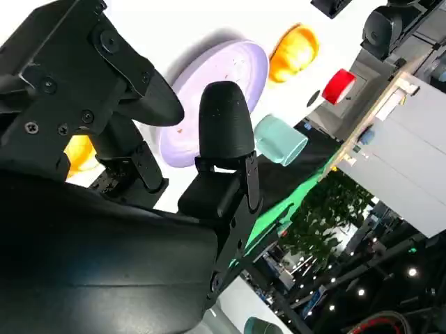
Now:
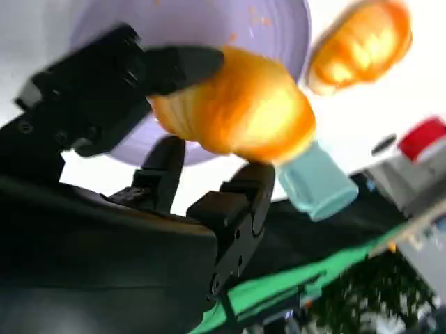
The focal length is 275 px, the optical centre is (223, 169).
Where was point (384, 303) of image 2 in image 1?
[338, 215]
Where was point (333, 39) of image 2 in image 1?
[275, 56]
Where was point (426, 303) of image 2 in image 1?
[367, 205]
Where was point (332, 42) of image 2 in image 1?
[275, 58]
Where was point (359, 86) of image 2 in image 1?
hidden
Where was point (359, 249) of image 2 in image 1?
[312, 179]
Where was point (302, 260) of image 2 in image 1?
[275, 200]
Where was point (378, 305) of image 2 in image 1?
[333, 219]
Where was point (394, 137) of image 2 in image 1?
[319, 91]
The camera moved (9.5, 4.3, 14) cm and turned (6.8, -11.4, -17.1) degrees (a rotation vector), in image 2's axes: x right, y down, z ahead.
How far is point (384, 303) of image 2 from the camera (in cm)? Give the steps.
In image 1: (338, 215)
Lens distortion: small
Without the rotation = (338, 215) rotated by (-6.8, 11.4, 17.1) degrees = (387, 302)
Shift in x = 387 - 384 = 3 px, too small to triangulate
Depth ≈ 354.2 cm
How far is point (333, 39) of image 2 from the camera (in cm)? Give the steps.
In image 1: (275, 56)
Lens distortion: small
Without the rotation = (275, 56) rotated by (-6.8, 11.4, 17.1) degrees = (359, 115)
Shift in y = 115 - 39 = 76 px
Pixels from centre = 115 - 169 = -54 px
Depth = (focal length * move down - pixels from centre * move ahead) / shift = (275 * 4.3 - (-54) * 14) / 76 = (1182.5 - (-756)) / 76 = 1938.5 / 76 = 25.5 cm
